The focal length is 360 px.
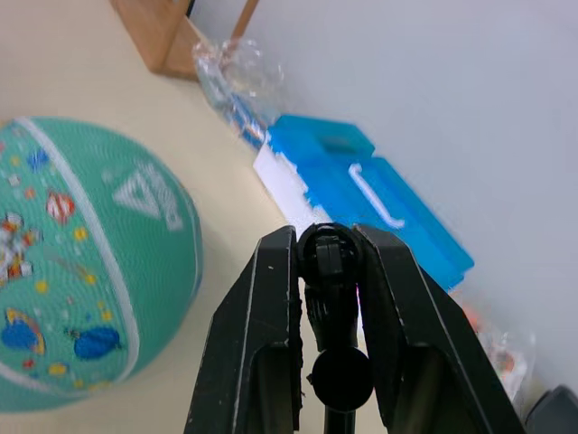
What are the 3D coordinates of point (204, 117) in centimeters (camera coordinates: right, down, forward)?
(-14.6, -17.0, 62.3)

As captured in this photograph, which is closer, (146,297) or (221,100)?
(146,297)

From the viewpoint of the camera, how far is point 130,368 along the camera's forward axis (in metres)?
0.21

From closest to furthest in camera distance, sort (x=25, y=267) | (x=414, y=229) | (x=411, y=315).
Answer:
(x=411, y=315) < (x=25, y=267) < (x=414, y=229)

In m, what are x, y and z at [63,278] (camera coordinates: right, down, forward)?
(-0.111, 0.031, 0.174)

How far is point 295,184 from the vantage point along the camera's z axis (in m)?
0.50

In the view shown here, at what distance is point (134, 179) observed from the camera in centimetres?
21.2

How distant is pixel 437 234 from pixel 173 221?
477 mm

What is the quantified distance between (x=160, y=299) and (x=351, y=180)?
0.39 m

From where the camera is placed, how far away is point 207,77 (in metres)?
0.65

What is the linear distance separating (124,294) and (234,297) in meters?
0.15

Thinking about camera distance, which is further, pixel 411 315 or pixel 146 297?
pixel 146 297

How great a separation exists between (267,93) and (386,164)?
26.5 cm

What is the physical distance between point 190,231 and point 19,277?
9.7 centimetres

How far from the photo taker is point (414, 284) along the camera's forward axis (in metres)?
0.07

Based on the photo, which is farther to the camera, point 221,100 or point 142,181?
point 221,100

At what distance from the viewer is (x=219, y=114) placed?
641 millimetres

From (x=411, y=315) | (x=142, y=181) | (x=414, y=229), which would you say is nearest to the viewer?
(x=411, y=315)

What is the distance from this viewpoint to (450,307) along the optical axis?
0.212 feet

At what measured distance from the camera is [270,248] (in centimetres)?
8.4

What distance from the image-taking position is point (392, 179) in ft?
2.13

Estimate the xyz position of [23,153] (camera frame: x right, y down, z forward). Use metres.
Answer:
(-0.144, -0.033, 0.190)
